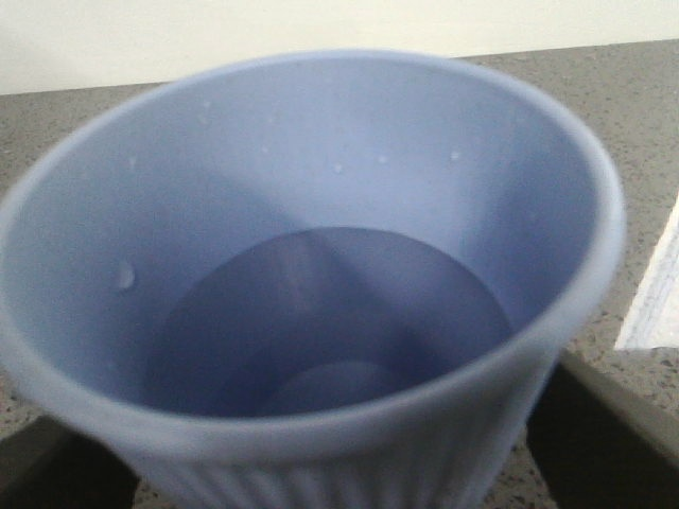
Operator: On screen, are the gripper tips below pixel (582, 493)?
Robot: No.
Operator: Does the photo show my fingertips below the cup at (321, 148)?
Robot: Yes.
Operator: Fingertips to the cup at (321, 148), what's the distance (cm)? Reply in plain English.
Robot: Measured from the fingertips, the cup at (321, 148) is 5.3cm away.
